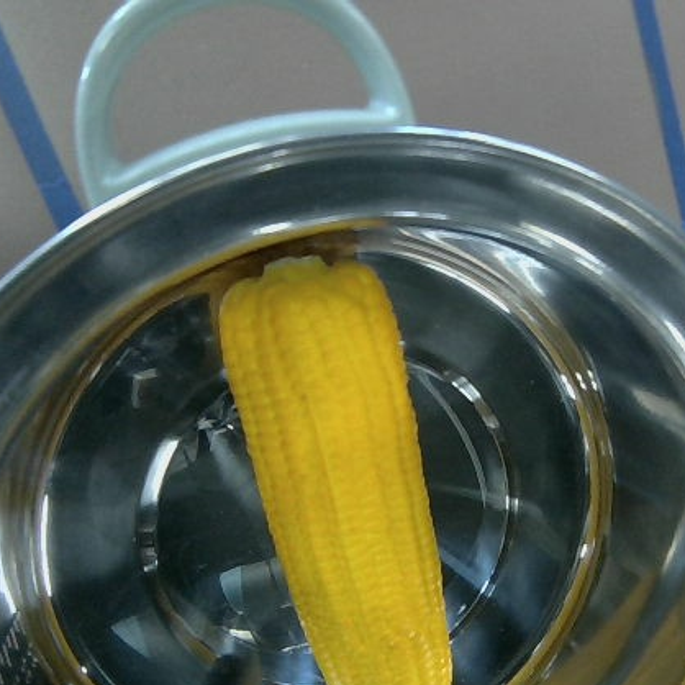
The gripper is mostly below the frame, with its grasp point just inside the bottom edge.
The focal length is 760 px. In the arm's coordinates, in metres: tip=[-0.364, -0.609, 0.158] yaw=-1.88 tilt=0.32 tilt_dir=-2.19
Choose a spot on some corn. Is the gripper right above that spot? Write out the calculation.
Corn: pixel (308, 328)
Going straight down, the gripper lands at: (401, 553)
Gap right in the picture: about -0.024 m
Gap up in the picture: about 0.067 m
Picture right, in the arm's axes = (cos(yaw), sin(yaw)) = (cos(-1.88), sin(-1.88)) = (-0.304, -0.953)
Picture up, in the arm's axes = (-sin(yaw), cos(yaw)) = (0.953, -0.304)
Move = gap right * picture right + gap up * picture up = -0.024 * (-0.304, -0.953) + 0.067 * (0.953, -0.304) = (0.071, 0.003) m
Target = tip + move = (-0.364, -0.609) + (0.071, 0.003) = (-0.293, -0.606) m
Length of the move = sqrt(0.071^2 + 0.003^2) = 0.071 m
Lined up (within 0.02 m)? 0.071 >= 0.02, so no
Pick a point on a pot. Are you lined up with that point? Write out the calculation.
Pot: pixel (613, 441)
Going straight down, the gripper lands at: (401, 553)
Gap right in the picture: about 0.083 m
Gap up in the picture: about 0.020 m
Picture right, in the arm's axes = (cos(yaw), sin(yaw)) = (cos(-1.88), sin(-1.88)) = (-0.304, -0.953)
Picture up, in the arm's axes = (-sin(yaw), cos(yaw)) = (0.953, -0.304)
Move = gap right * picture right + gap up * picture up = 0.083 * (-0.304, -0.953) + 0.020 * (0.953, -0.304) = (-0.006, -0.085) m
Target = tip + move = (-0.364, -0.609) + (-0.006, -0.085) = (-0.370, -0.694) m
Length of the move = sqrt((-0.006)^2 + (-0.085)^2) = 0.085 m
Lined up (within 0.02 m)? 0.085 >= 0.02, so no
